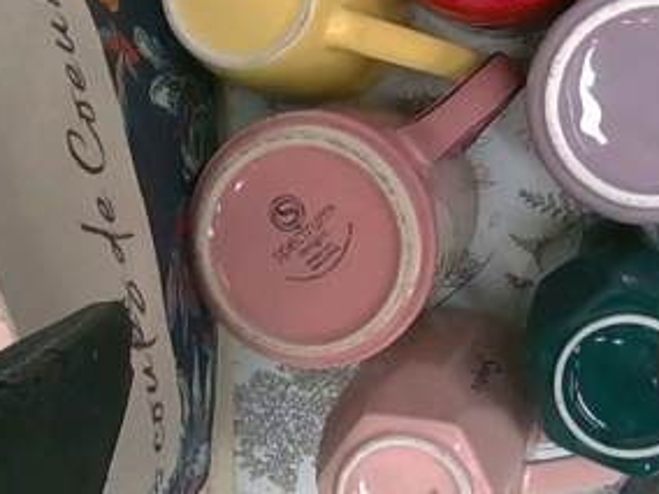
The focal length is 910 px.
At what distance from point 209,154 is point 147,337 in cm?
10.9

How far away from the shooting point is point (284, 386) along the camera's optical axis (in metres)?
0.434

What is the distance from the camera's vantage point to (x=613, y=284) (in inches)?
11.08

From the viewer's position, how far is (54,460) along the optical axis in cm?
12.2

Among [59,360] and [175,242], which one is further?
[175,242]

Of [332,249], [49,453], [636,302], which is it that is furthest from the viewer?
[332,249]

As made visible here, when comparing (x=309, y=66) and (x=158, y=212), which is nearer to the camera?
(x=158, y=212)

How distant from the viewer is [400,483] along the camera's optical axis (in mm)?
306

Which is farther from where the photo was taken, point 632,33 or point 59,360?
point 632,33

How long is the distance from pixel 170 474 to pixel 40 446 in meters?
0.174

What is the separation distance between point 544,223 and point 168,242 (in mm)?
174

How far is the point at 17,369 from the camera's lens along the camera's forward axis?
113 millimetres

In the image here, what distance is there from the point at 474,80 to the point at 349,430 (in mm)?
131

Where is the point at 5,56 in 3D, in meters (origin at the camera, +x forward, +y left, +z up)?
(0.208, 0.073, 0.043)

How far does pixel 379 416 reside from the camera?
1.005 feet

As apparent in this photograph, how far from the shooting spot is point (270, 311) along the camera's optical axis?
0.303 metres

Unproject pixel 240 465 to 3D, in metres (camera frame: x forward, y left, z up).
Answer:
(0.448, 0.043, -0.105)

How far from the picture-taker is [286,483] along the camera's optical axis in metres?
0.443

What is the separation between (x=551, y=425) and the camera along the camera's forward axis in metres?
0.289

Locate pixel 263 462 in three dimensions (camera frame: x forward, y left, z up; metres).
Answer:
(0.444, 0.031, -0.103)

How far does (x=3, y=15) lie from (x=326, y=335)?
0.140 meters

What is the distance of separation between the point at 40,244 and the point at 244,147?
3.92 inches

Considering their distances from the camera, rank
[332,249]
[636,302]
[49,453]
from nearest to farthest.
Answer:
[49,453] < [636,302] < [332,249]
